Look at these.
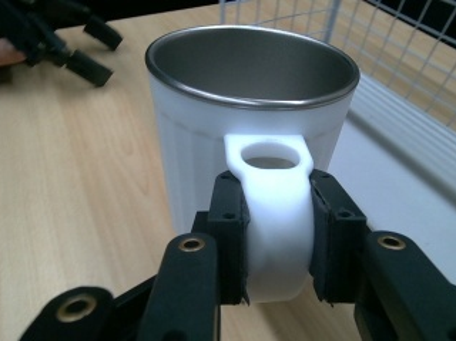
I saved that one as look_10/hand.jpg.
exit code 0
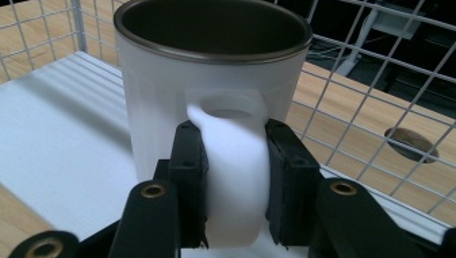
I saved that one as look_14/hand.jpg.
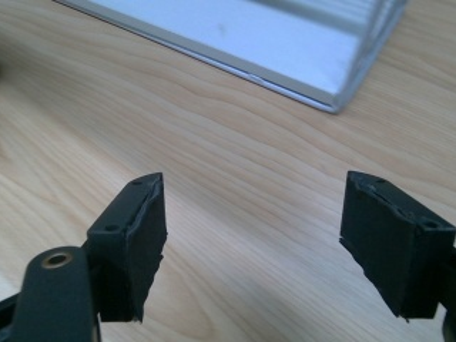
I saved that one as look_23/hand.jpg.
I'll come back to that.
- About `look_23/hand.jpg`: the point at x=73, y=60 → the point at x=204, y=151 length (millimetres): 134
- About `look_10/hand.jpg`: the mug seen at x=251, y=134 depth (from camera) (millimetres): 92
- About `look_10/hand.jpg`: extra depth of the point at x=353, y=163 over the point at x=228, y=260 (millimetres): 183
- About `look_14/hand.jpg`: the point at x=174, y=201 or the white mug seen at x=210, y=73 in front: point at x=174, y=201
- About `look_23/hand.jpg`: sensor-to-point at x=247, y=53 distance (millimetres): 209
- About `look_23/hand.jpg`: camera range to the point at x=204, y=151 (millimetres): 181
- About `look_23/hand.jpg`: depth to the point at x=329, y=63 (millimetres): 202
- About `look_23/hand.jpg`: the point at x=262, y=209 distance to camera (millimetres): 159
